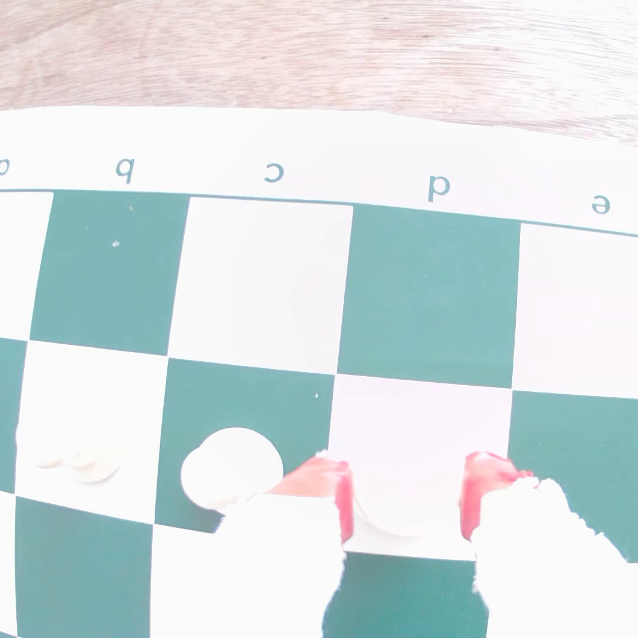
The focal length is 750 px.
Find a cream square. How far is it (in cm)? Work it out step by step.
Position in the image: (257, 316)
Endpoints: (178, 273), (344, 290)
Size in the image = √((344 - 178)² + (290 - 273)²) = 167 px
Actual size ≈ 3.8 cm
Depth = focal length × actual size / size in the image = 750 × 3.8 / 167 = 17.1 cm
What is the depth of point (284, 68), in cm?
16.9
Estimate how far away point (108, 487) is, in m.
0.15
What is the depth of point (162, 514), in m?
0.15
